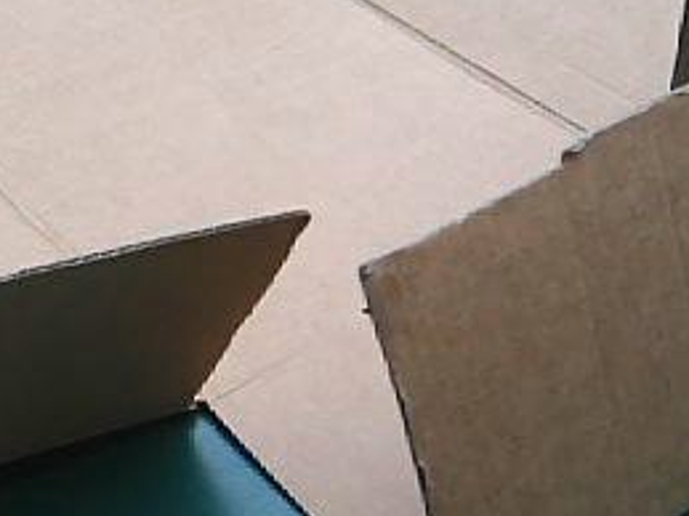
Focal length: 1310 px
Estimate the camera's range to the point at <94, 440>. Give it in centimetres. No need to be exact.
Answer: 35
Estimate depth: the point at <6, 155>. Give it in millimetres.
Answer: 443
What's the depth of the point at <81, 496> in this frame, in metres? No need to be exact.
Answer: 0.33
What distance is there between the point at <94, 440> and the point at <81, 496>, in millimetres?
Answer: 19
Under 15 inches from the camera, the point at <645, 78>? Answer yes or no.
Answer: no
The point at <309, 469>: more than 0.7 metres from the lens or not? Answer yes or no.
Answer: no
